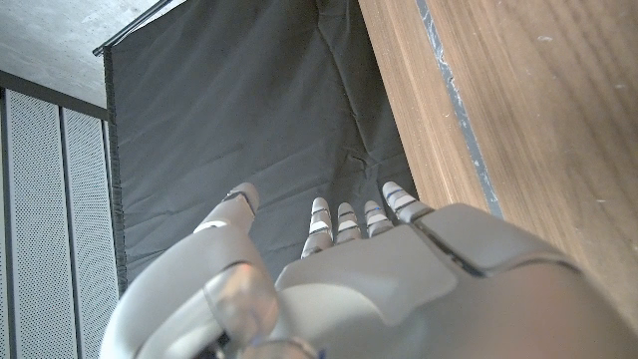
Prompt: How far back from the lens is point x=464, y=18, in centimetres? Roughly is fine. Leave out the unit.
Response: 18

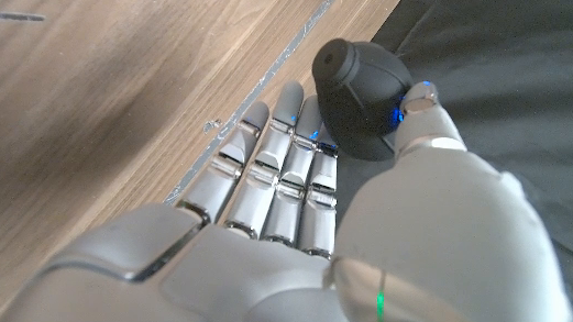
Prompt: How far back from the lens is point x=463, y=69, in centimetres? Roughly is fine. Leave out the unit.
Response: 60

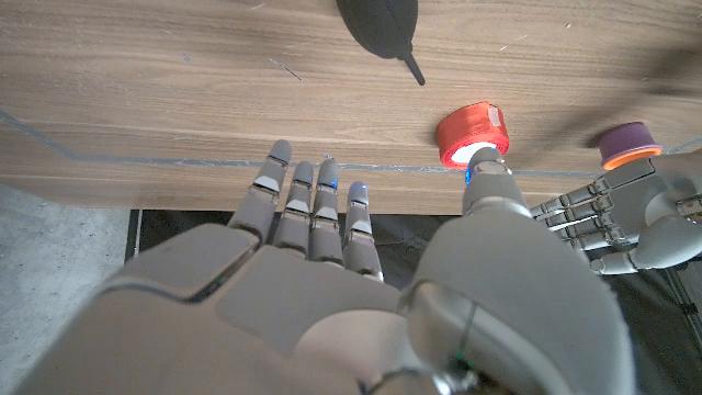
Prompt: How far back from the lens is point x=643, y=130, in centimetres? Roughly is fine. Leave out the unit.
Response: 36

